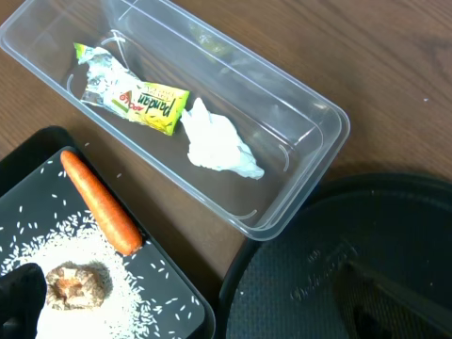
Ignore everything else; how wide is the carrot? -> Around 2.5 cm across.
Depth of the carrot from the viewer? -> Close to 31.0 cm.
